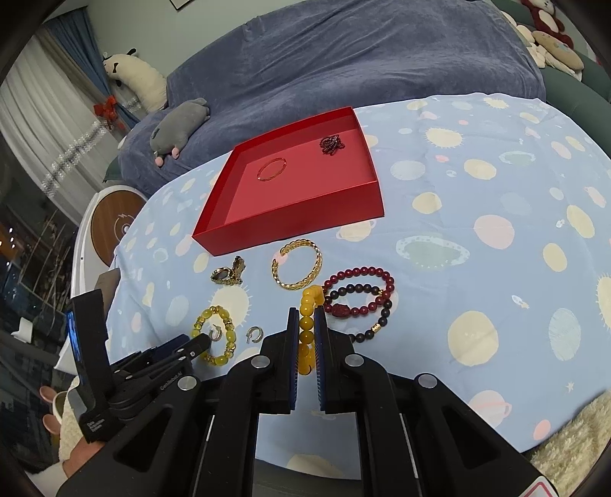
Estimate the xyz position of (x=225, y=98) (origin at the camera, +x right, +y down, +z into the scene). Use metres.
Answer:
(-0.496, -0.966, 1.149)

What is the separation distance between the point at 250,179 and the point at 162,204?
1.076ft

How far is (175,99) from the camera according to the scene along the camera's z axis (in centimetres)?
122.0

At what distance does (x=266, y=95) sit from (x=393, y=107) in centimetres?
87.8

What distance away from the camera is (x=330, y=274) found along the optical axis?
0.24 metres

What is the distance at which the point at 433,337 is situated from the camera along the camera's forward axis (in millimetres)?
163

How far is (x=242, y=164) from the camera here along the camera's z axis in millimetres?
440

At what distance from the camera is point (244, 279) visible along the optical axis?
0.28 meters

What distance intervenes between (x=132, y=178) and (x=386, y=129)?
53.32 inches

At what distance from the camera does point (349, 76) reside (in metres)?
0.74

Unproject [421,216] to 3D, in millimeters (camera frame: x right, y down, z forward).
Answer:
(123, -44, 231)

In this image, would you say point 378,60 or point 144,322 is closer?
point 144,322

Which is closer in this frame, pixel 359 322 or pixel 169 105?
pixel 359 322

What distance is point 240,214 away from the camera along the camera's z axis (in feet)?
1.17

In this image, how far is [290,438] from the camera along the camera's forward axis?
15.6cm

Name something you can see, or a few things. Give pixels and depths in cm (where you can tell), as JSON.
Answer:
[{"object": "orange beaded bracelet", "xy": [307, 306]}, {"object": "round wooden-topped stand", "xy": [114, 221], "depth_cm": 91.3}, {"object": "grey plush toy", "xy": [179, 126], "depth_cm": 99.1}, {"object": "blue-grey blanket", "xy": [363, 57], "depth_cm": 80.5}]

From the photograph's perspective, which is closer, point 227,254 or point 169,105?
point 227,254

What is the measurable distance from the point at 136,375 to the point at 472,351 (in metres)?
0.26
